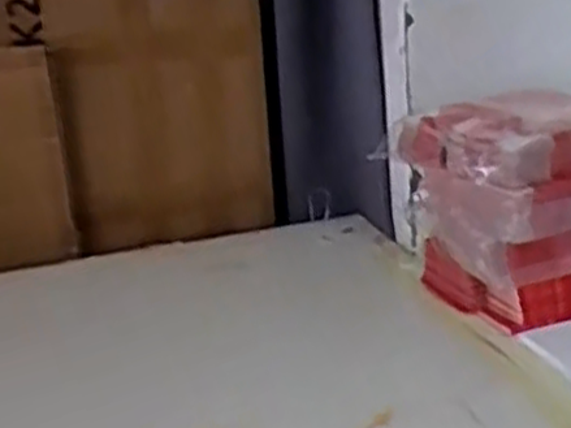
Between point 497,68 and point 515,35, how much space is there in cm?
4.4

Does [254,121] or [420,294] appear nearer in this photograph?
[420,294]

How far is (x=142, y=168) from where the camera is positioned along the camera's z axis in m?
1.277

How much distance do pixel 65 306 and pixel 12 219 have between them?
0.576 ft

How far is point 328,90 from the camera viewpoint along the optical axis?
1260mm

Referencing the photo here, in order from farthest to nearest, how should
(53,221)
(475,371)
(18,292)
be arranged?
(53,221), (18,292), (475,371)

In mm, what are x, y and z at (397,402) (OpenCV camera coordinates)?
(91, 153, 753)

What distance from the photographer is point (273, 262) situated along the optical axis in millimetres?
1096

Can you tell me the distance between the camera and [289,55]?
4.245ft

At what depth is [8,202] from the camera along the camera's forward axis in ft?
3.878

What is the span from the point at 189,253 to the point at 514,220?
0.468 m

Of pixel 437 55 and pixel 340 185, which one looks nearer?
pixel 437 55

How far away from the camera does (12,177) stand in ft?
3.825

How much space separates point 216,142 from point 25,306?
37.2 cm

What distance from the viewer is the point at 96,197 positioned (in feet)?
4.196

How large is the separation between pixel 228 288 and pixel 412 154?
278 millimetres

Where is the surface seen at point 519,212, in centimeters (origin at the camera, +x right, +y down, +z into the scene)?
(20.1, -0.1, 78.9)

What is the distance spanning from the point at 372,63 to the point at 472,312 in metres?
0.428

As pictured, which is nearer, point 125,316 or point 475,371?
point 475,371

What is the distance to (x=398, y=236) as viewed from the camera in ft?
3.658

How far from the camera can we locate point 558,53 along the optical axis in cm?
109.9

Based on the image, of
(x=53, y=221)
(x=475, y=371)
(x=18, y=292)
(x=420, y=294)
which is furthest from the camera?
(x=53, y=221)

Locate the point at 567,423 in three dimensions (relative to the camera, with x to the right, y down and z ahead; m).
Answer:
(0.215, 0.160, 0.698)
